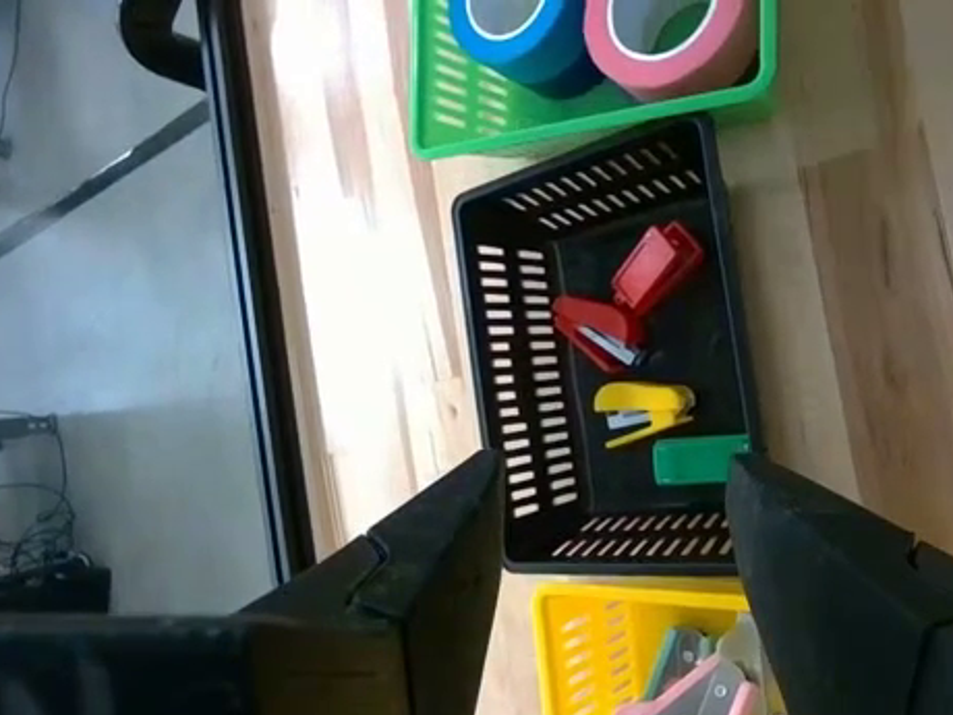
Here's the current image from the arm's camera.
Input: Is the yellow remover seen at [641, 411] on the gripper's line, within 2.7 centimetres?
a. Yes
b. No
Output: b
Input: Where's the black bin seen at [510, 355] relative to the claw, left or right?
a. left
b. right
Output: a
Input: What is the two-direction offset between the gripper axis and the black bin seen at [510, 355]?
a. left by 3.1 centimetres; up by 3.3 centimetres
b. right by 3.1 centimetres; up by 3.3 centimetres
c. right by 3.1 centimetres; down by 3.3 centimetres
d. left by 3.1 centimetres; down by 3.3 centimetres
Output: d
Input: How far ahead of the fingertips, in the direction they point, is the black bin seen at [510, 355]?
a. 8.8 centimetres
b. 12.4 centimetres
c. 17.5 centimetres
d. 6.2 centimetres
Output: c
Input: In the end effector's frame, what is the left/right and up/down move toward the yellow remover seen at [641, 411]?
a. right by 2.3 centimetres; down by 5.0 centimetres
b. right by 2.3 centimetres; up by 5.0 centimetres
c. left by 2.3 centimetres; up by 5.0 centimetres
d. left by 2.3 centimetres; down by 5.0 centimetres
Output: a
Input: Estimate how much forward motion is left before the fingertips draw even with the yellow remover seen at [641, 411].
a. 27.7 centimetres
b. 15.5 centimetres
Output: b
